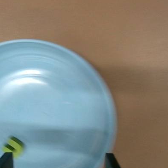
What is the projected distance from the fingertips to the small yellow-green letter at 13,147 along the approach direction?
approx. 5.7cm
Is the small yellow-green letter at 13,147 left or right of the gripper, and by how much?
left: 6.6cm
